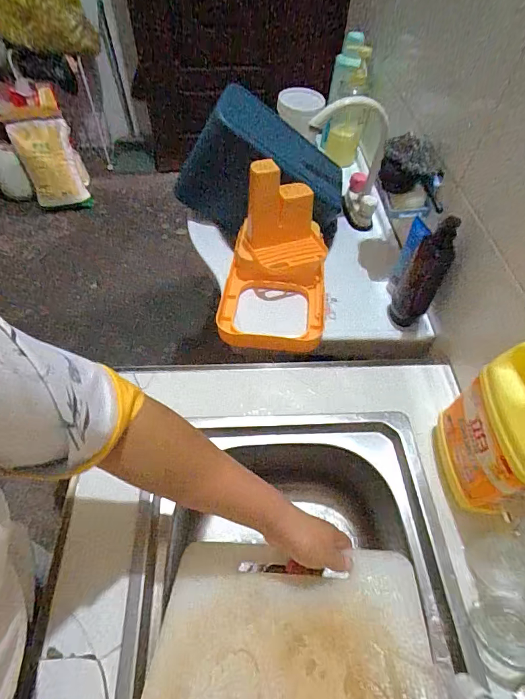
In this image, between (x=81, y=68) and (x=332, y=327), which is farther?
(x=81, y=68)

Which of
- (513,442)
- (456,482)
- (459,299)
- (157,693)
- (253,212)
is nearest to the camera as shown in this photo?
(157,693)

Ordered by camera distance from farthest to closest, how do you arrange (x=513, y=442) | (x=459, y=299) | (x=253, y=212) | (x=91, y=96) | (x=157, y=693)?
1. (x=91, y=96)
2. (x=253, y=212)
3. (x=459, y=299)
4. (x=513, y=442)
5. (x=157, y=693)

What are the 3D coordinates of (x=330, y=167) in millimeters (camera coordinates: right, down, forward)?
(164, -436, 912)

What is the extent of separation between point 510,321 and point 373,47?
0.705m

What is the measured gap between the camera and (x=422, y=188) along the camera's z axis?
2.307ft

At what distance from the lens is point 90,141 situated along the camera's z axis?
2.247 metres

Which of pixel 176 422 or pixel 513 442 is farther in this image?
pixel 513 442

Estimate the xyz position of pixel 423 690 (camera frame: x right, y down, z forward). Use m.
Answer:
(0.148, 0.315, 0.343)

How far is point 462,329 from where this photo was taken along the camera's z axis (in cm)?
68.3

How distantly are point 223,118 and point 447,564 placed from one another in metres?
0.849

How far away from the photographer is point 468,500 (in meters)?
0.493

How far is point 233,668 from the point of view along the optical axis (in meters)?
0.375

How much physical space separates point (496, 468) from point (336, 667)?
0.271 meters

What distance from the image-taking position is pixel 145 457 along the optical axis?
0.355 meters

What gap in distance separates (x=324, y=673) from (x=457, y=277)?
0.588 m

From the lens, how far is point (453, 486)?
516 mm

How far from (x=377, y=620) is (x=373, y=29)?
106.0cm

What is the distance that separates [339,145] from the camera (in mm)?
1046

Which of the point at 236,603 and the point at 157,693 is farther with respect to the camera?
the point at 236,603

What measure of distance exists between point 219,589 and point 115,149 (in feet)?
8.511

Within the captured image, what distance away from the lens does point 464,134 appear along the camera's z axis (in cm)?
62.1

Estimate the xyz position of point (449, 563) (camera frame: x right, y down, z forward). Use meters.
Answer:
(0.244, 0.279, 0.487)
